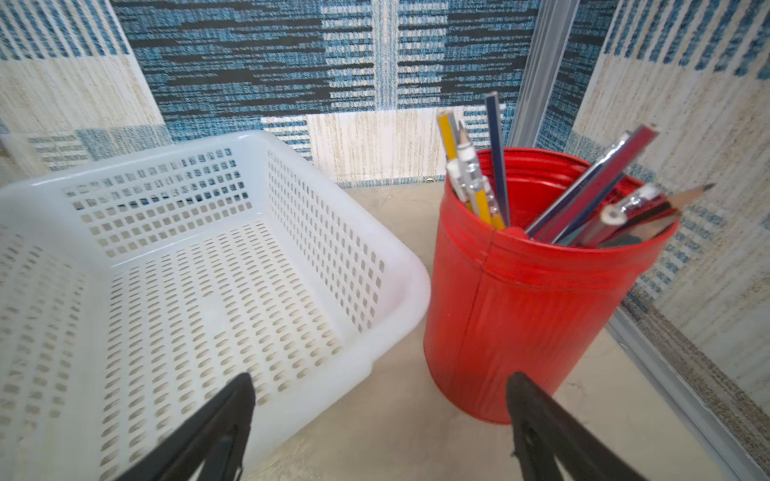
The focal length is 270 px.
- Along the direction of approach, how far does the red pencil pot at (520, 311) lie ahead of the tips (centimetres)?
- 4.3 cm
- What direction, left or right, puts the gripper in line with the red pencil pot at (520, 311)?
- right
